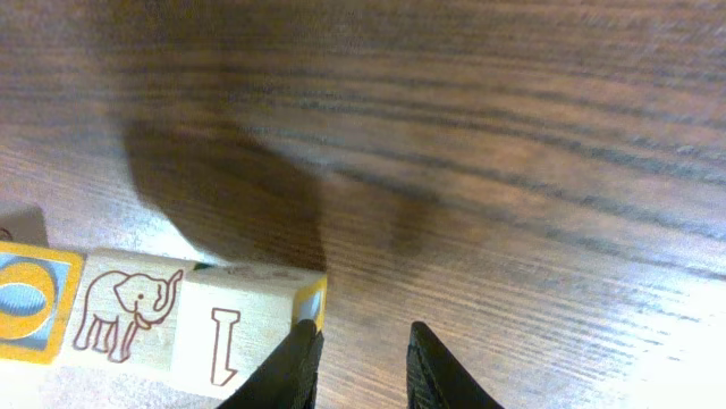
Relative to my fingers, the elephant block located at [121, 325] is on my left.
